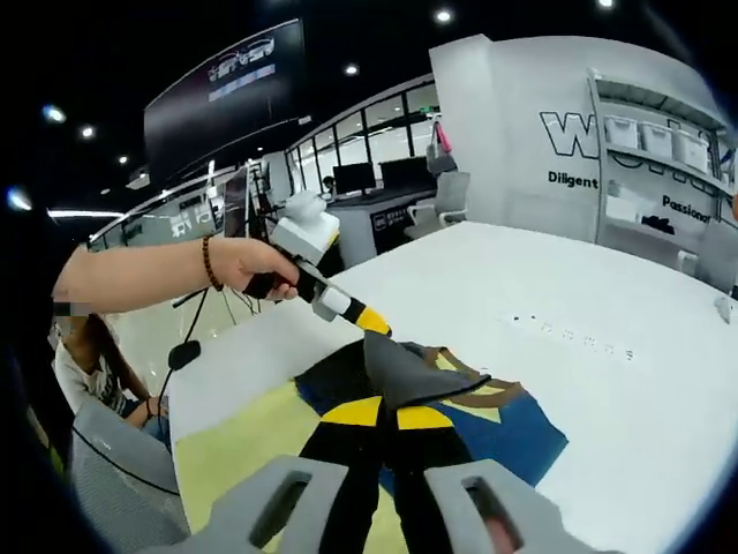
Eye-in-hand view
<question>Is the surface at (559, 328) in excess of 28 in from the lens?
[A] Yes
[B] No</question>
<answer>[B]</answer>
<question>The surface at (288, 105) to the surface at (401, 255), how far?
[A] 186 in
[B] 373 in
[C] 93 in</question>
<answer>[A]</answer>
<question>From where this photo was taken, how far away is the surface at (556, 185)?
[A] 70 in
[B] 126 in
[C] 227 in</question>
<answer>[A]</answer>
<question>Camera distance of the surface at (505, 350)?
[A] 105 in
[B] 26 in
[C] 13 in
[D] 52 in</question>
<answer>[C]</answer>
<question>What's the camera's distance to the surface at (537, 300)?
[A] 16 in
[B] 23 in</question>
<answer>[A]</answer>
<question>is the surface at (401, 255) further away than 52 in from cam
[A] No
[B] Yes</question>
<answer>[A]</answer>
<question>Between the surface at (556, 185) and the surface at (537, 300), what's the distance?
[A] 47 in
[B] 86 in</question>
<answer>[B]</answer>
